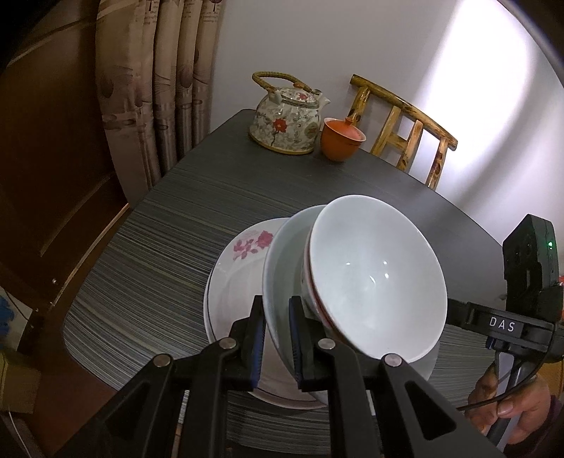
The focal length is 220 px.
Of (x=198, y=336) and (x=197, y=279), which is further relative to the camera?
(x=197, y=279)

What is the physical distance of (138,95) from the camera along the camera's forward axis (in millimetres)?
404

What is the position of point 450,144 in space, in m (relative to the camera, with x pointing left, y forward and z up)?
(-0.574, 0.488, 0.326)

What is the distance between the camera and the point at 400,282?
5.67 inches

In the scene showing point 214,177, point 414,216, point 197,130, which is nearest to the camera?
point 214,177

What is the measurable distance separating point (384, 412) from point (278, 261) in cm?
9.4

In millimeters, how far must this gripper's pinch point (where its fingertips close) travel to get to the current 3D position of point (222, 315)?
51

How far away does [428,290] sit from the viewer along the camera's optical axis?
0.129 m

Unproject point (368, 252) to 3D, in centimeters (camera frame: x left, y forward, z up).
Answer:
(-6.7, 15.1, -0.7)

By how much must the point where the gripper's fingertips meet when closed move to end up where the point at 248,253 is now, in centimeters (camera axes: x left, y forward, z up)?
(2.6, 6.5, 2.5)

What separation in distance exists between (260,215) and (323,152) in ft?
0.738

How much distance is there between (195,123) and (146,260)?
73.4cm

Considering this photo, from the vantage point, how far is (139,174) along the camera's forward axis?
24.42 inches

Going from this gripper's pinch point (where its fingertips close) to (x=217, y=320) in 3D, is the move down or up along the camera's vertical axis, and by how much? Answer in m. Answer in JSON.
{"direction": "down", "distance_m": 0.023}

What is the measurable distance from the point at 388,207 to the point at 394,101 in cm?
58.5

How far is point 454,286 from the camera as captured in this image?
300mm

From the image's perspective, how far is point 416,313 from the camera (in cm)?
12.4

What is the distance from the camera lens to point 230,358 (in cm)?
7.2

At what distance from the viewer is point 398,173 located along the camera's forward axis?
47.9 cm

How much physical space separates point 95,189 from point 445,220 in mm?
1124

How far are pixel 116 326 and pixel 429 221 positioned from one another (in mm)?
561

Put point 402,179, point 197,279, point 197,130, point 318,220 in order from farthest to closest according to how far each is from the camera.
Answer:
point 197,130, point 402,179, point 197,279, point 318,220

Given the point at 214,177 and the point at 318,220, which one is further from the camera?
the point at 214,177

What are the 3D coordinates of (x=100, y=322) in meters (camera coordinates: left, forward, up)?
(0.174, 0.147, -0.078)

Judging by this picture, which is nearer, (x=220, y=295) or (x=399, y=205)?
(x=220, y=295)

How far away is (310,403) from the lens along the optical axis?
0.425 feet

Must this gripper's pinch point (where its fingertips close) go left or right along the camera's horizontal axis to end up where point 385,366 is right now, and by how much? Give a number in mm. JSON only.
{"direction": "right", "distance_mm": 39}
